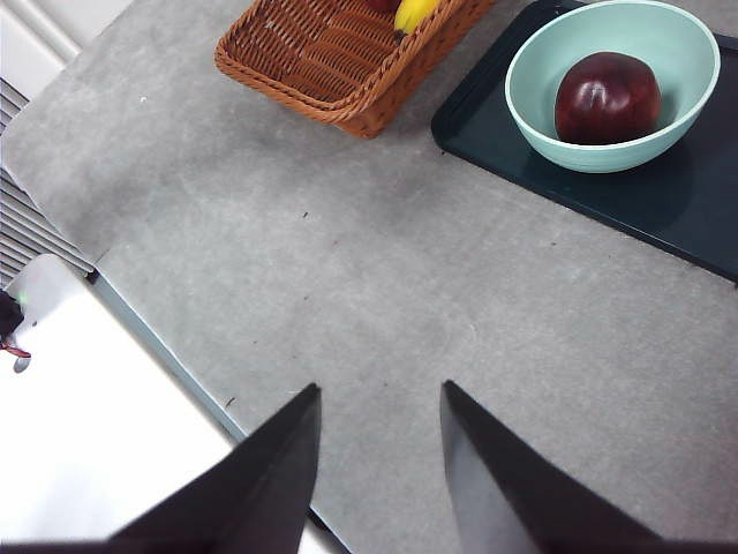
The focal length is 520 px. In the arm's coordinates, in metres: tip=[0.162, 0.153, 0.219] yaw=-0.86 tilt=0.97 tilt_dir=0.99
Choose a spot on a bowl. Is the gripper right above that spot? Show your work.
Bowl: at (542, 69)
Spot straight below the gripper: (515, 511)
Gap right in the picture ≈ 0.061 m
Gap up in the picture ≈ 0.273 m
Picture right, in the arm's axes = (cos(yaw), sin(yaw)) = (cos(-0.86), sin(-0.86)) = (0.652, -0.758)
Picture up, in the arm's axes = (-sin(yaw), cos(yaw)) = (0.758, 0.652)
Move = gap right × picture right + gap up × picture up = 0.061 × (0.652, -0.758) + 0.273 × (0.758, 0.652) = (0.247, 0.132) m
Goal = tip + move = (0.162, 0.153) + (0.247, 0.132) = (0.409, 0.285) m
Length of the move = √(0.247² + 0.132²) = 0.280 m
Lined up (within 0.02 m)? 0.280 ≥ 0.02, so no
